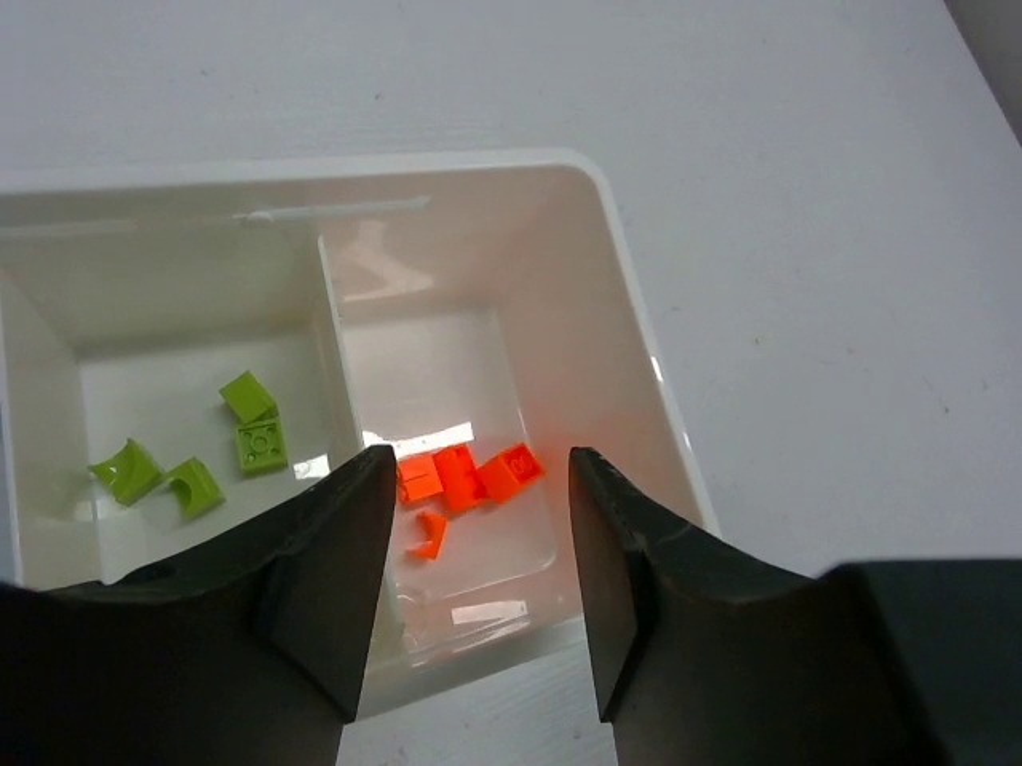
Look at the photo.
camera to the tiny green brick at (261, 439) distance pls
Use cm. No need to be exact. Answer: Around 22 cm.
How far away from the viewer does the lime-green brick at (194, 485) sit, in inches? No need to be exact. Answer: Estimated at 8 in.
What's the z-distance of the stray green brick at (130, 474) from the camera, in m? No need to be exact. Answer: That's 0.21 m.
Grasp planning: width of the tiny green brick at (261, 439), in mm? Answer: Close to 16 mm.
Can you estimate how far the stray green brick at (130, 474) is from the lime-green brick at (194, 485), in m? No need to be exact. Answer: roughly 0.02 m
